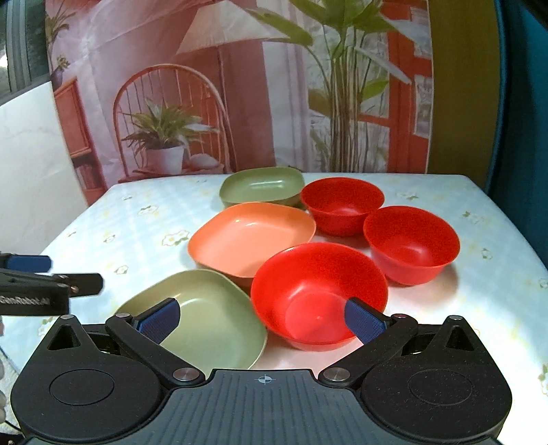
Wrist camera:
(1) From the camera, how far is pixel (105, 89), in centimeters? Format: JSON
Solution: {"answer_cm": 59.6}
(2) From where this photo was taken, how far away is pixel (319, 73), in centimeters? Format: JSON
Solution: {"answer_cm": 47.5}
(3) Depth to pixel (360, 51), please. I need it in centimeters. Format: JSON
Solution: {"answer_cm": 41.1}
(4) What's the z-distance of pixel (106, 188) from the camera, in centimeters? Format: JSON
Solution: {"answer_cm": 84.3}
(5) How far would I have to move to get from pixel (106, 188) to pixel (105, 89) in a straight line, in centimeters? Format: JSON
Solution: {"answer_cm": 38.7}
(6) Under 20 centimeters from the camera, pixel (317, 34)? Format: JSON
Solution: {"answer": false}
